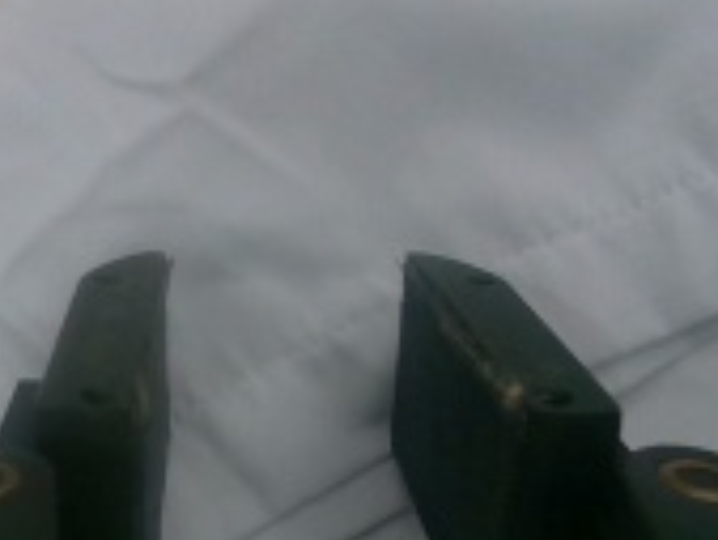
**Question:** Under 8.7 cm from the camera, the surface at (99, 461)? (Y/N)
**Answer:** Y

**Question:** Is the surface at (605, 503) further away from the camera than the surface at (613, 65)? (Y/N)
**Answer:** N

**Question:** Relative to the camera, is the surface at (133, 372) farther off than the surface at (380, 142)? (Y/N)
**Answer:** N

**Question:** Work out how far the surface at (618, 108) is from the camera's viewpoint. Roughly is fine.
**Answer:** About 11 cm

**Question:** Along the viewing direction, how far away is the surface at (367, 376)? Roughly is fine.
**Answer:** About 10 cm

